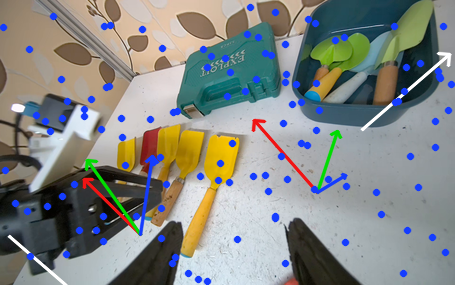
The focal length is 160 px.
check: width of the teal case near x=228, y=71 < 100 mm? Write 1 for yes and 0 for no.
0

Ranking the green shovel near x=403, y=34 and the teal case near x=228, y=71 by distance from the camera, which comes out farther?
teal case

